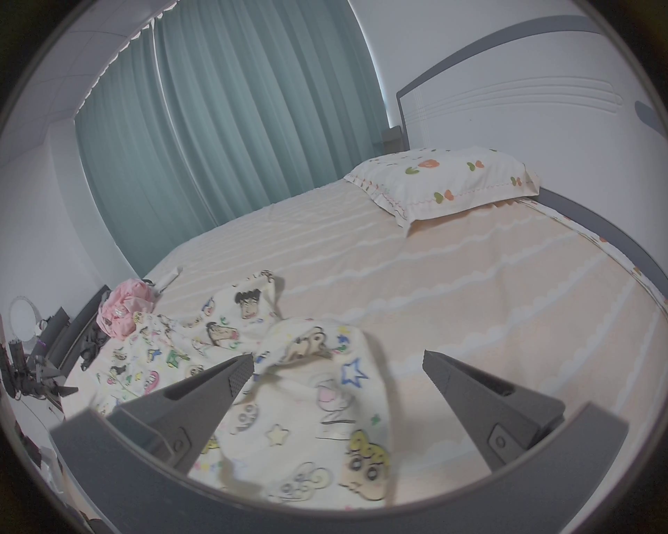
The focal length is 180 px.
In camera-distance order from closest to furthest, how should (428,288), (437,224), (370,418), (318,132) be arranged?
(370,418) → (428,288) → (437,224) → (318,132)

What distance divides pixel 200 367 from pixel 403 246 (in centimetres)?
35.0

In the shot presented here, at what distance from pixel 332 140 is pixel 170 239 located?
1.866 meters

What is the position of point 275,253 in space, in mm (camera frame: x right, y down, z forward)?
(-143, -33, 424)

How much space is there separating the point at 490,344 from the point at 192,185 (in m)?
1.934

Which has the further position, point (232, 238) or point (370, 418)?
point (232, 238)

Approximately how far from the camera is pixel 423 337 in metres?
0.155

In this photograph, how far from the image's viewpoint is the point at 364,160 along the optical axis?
1343 mm

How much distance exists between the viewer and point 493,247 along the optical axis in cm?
21.4

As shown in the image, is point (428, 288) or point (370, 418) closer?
point (370, 418)

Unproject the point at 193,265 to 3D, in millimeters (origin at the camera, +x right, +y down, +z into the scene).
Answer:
(-560, -6, 604)

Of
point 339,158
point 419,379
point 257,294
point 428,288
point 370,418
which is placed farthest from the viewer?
point 339,158

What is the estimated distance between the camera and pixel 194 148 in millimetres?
1067

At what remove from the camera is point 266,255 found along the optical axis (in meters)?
0.430

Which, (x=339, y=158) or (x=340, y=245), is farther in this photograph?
(x=339, y=158)

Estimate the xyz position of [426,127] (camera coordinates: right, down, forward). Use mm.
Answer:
(442, -670, 665)

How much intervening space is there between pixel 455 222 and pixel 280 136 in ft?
4.506

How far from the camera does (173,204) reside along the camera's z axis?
129.0 centimetres

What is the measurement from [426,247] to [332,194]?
22.59 inches

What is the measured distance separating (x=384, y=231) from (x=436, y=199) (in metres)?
0.119

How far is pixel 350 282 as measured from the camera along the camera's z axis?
10.08 inches

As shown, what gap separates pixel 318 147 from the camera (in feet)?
3.960

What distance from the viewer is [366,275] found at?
0.845 ft
